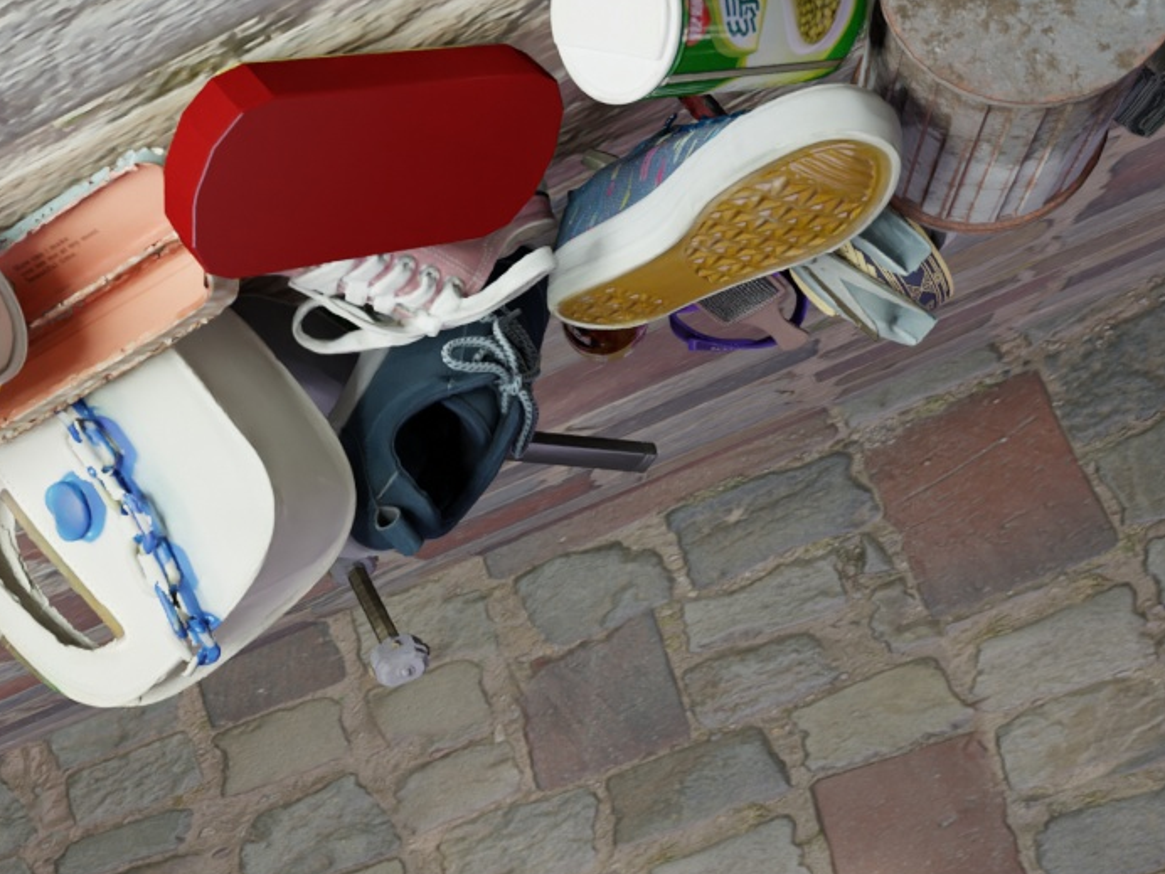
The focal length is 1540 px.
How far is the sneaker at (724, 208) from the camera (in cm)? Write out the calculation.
Edges: (549, 279), (901, 140)
Actual size across the line of sight ≈ 18.1 cm
Size in the image = √((901 − 549)² + (279 − 140)²) = 378 px
Depth = focal length × actual size ÷ size in the image = 1540 × 18.1 ÷ 378 = 73.7 cm
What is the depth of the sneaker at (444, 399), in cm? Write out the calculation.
Edges: (547, 309), (350, 535)
Actual size across the line of sight ≈ 15.5 cm
Size in the image = √((547 − 350)² + (535 − 309)²) = 300 px
Depth = focal length × actual size ÷ size in the image = 1540 × 15.5 ÷ 300 = 79.6 cm
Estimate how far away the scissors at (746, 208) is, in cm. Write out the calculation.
Edges: (552, 275), (901, 140)
Actual size across the line of sight ≈ 19.5 cm
Size in the image = √((901 − 552)² + (275 − 140)²) = 374 px
Depth = focal length × actual size ÷ size in the image = 1540 × 19.5 ÷ 374 = 80.3 cm
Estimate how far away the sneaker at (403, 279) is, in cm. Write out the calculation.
Edges: (290, 322), (554, 241)
Actual size across the line of sight ≈ 13.1 cm
Size in the image = √((554 − 290)² + (322 − 241)²) = 276 px
Depth = focal length × actual size ÷ size in the image = 1540 × 13.1 ÷ 276 = 73.1 cm
